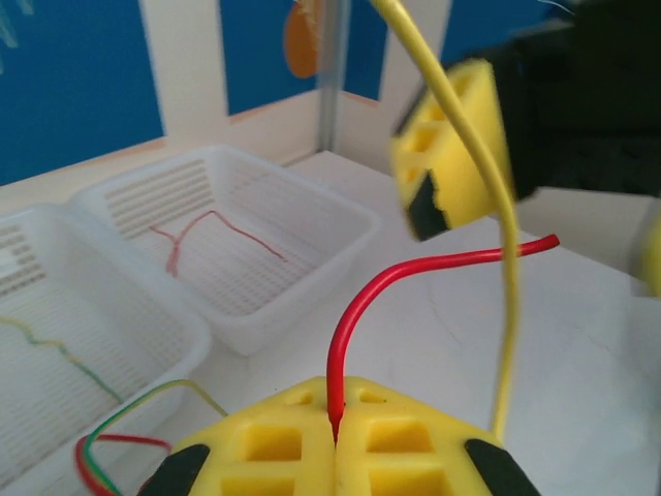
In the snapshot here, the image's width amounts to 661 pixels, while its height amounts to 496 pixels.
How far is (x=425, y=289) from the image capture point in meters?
0.578

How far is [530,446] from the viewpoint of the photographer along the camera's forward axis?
1.323 ft

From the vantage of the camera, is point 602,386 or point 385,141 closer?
point 602,386

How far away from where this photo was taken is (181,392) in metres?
0.396

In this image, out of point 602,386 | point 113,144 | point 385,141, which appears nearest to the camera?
point 602,386

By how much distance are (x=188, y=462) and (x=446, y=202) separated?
10.4 centimetres

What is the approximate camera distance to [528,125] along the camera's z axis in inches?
6.13

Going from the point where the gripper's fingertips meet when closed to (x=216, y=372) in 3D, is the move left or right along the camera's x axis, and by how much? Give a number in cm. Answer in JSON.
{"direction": "left", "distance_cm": 12.9}

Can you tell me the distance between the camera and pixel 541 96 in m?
0.149

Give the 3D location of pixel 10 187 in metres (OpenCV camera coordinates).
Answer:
(-0.396, -0.074, 0.497)

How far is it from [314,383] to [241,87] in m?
0.717

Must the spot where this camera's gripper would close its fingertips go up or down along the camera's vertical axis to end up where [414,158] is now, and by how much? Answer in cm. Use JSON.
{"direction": "up", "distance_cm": 6.4}

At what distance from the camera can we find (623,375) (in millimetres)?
479

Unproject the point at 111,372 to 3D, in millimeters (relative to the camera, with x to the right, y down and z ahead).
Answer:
(-237, 135, 433)

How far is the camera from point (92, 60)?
0.509m

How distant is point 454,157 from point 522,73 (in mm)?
50

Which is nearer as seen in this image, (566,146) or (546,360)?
(566,146)

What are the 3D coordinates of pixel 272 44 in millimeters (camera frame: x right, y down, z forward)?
(-106, -365, 729)

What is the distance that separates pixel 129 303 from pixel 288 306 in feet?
0.586

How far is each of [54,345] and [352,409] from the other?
1.644ft

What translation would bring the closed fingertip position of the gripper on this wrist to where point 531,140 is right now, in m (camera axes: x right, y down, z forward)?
(0.077, -0.077, 0.066)

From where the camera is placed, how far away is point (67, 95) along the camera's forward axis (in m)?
0.504

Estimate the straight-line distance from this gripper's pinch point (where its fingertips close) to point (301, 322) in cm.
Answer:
42.7

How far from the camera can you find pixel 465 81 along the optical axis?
140 millimetres

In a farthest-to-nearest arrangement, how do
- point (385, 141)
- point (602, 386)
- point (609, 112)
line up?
point (385, 141) > point (602, 386) > point (609, 112)

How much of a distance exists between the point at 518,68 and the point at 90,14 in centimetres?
54.2

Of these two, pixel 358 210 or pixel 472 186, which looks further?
pixel 358 210
